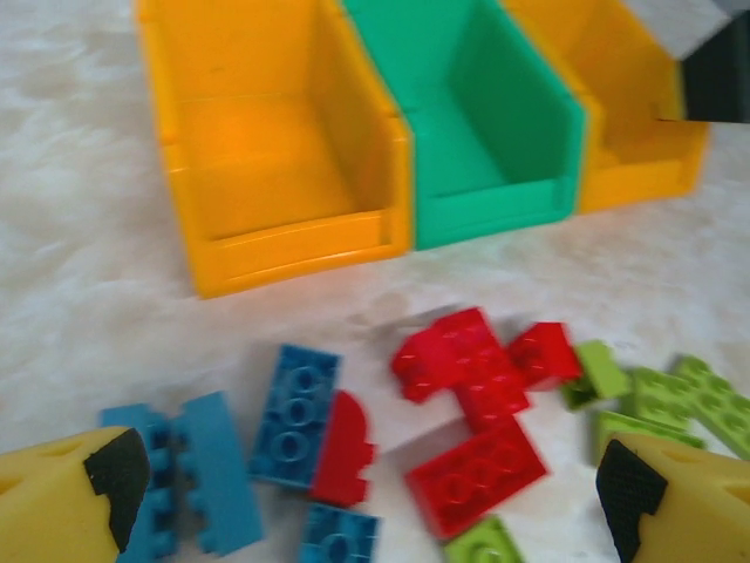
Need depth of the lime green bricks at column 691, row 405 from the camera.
About 27.8 centimeters.
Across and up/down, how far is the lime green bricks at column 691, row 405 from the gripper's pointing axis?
19.6 centimeters to the right, 11.6 centimeters down.
